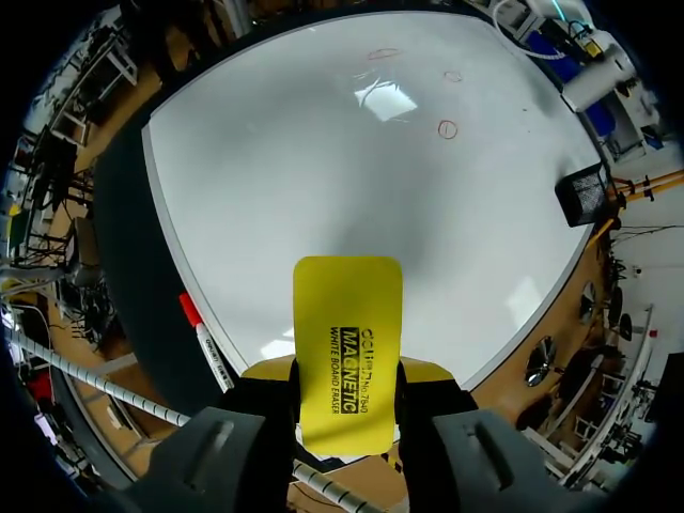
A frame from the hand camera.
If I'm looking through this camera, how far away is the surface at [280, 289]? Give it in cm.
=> 20.2 centimeters
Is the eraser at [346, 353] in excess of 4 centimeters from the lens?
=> yes
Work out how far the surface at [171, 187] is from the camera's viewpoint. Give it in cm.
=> 20.1 centimeters
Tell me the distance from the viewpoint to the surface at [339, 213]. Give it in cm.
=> 20.8 centimeters
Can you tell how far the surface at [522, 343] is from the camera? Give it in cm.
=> 21.8 centimeters
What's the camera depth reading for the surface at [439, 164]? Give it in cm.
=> 21.6 centimeters
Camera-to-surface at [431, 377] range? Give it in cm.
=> 8.3 centimeters
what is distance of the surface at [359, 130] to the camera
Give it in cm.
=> 21.3 centimeters
